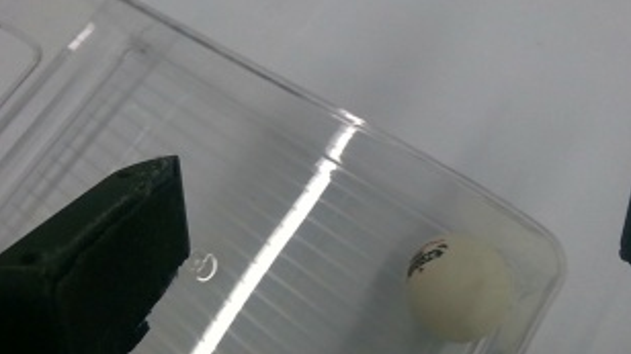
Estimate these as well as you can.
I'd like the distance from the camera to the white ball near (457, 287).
About 15.5cm
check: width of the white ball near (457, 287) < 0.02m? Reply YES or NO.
NO
